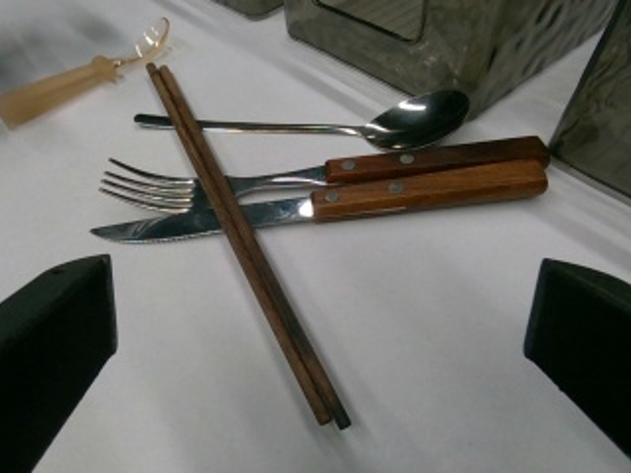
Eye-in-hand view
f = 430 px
[INFO] Distance (the fork located at column 184, row 184, the wooden chopsticks located at column 239, row 223): 5cm.
[INFO] farther item, the wooden chopsticks located at column 239, row 223 vs the metal spoon located at column 332, row 125: The metal spoon.
[INFO] the fork located at column 184, row 184 camera distance: 21cm.
[INFO] sensor-to-spot at column 71, row 332 distance: 7cm.
[INFO] deeper of the spot at column 355, row 192 and the spot at column 127, row 412: The spot at column 355, row 192.
